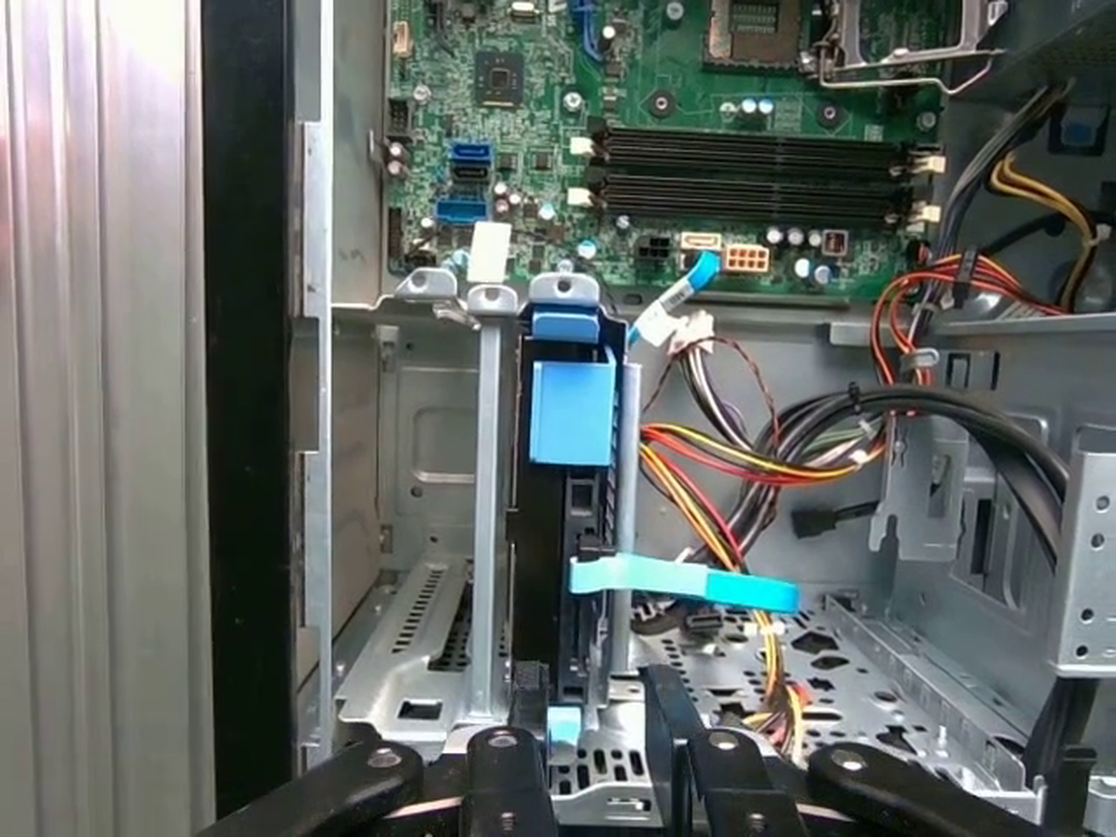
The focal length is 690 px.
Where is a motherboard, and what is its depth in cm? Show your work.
Pixel: (640, 135)
Endpoints: (384, 150), (933, 150)
Size in the image = 933 - 384 = 549 px
Actual size ≈ 23.8 cm
Depth = focal length · actual size / size in the image = 690 · 23.8 / 549 = 29.9 cm
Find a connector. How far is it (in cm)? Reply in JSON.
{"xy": [741, 257], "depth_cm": 30.0}
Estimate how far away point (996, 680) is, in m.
0.26
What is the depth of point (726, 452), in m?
0.26
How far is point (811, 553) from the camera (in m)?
0.34
